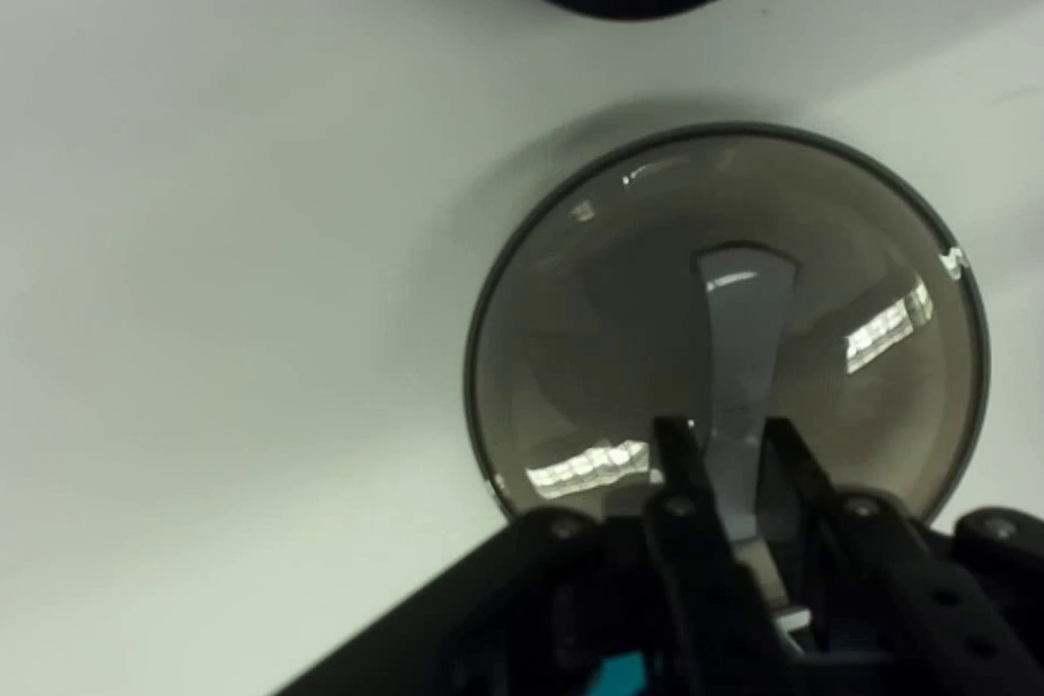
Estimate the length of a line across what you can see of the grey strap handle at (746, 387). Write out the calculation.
Real span ≈ 6.3 cm
Edges: (746, 246), (746, 542)
Span in the image = 542 − 246 = 296 px
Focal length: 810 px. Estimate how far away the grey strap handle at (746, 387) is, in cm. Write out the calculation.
Distance from the camera = focal length × real span / span in the image = 810 × 6.3 / 296 = 17.2 cm
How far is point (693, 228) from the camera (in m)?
0.173
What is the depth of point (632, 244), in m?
0.175
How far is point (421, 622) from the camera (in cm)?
10.0
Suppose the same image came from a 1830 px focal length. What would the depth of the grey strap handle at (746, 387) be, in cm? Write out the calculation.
Distance from the camera = focal length × real span / span in the image = 1830 × 6.3 / 296 = 38.9 cm
